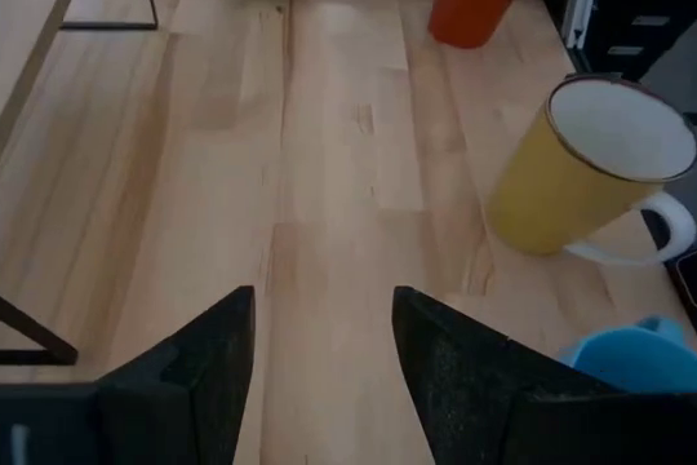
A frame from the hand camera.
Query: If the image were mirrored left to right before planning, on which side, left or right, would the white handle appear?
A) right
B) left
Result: B
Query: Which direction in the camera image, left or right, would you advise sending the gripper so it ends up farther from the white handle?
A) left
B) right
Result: A
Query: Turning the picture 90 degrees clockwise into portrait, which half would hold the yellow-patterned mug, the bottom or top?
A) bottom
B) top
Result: A
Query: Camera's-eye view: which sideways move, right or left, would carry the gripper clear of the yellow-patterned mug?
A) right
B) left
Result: B
